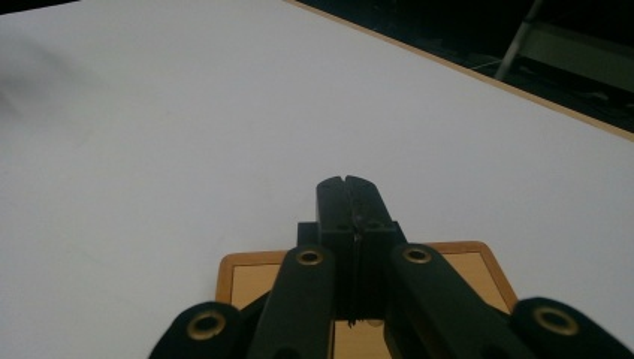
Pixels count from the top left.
Can you tell how far the board at (x=247, y=277) is from the camera in millimetres?
=> 185 mm
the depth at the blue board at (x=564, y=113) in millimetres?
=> not found
